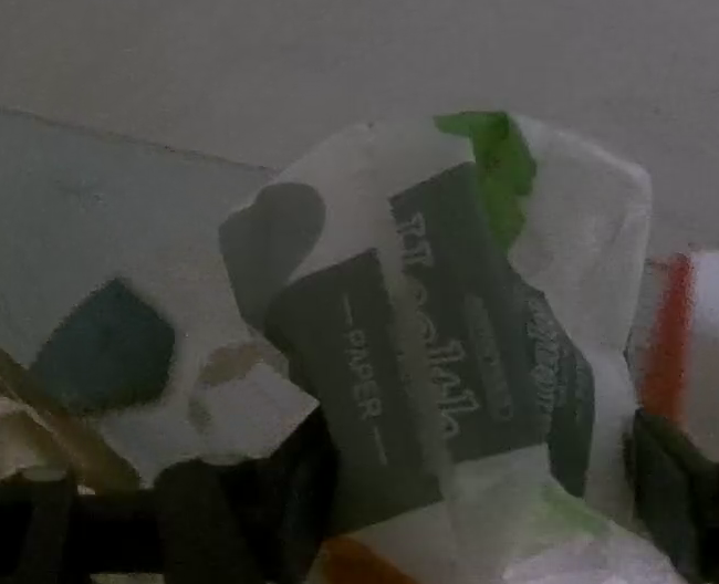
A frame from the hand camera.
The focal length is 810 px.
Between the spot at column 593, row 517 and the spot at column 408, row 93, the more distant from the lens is the spot at column 408, row 93.
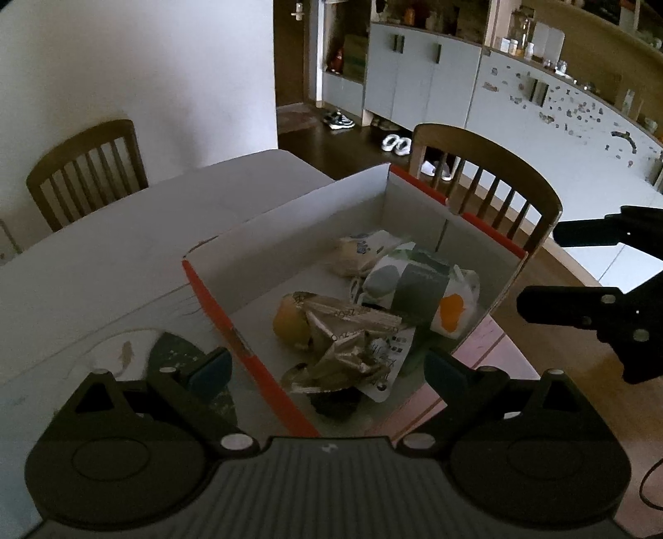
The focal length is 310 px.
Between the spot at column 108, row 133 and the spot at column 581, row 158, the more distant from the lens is the spot at column 581, row 158.
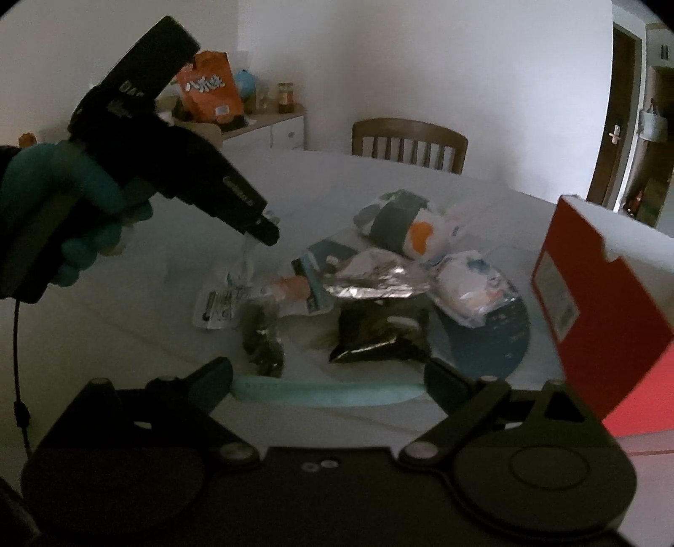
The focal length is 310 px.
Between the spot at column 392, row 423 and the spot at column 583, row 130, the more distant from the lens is the spot at column 583, row 130.
